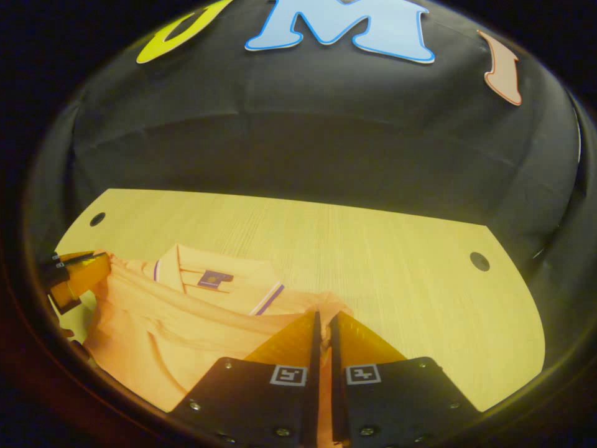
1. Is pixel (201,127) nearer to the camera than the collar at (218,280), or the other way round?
The collar at (218,280)
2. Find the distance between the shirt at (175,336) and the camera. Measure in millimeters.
154 mm
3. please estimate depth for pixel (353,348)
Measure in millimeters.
85 mm
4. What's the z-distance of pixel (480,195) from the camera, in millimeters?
316 mm
